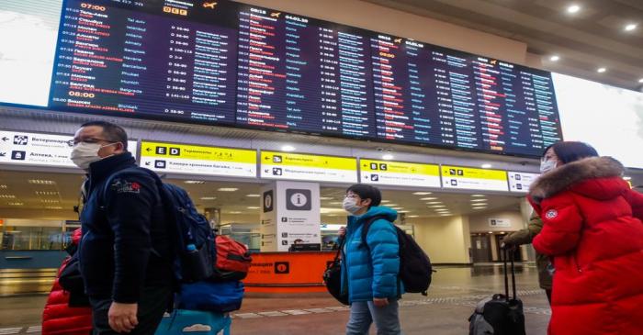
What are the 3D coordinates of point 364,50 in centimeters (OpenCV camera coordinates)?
(93, -254, 893)

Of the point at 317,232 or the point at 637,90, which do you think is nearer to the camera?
the point at 317,232

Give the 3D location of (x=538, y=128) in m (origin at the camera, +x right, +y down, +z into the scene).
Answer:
(5.42, -0.99, 10.23)

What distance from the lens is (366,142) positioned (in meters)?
8.86

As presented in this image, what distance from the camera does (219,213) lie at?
660 inches

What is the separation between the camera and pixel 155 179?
1.76 metres

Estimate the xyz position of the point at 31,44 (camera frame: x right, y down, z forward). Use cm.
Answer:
(-466, -198, 658)

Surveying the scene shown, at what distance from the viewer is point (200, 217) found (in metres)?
2.05

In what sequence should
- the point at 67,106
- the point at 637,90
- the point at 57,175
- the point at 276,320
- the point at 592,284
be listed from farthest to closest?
the point at 637,90 > the point at 57,175 > the point at 67,106 > the point at 276,320 > the point at 592,284

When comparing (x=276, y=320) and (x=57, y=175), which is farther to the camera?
(x=57, y=175)

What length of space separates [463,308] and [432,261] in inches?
810

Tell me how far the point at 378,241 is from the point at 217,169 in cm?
584

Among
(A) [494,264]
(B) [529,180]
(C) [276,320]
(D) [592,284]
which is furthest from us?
(A) [494,264]

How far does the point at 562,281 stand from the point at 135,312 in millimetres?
1723

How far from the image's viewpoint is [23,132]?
665 cm

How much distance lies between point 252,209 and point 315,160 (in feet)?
32.7

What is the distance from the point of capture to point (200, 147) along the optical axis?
7.79 meters

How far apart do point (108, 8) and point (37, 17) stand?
1.09m

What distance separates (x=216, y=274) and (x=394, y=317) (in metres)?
1.07

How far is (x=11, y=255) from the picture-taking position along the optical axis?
1009 cm

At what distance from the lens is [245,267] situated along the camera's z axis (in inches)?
94.7

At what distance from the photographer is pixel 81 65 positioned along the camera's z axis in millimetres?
6527

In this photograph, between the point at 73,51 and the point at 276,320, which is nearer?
the point at 276,320
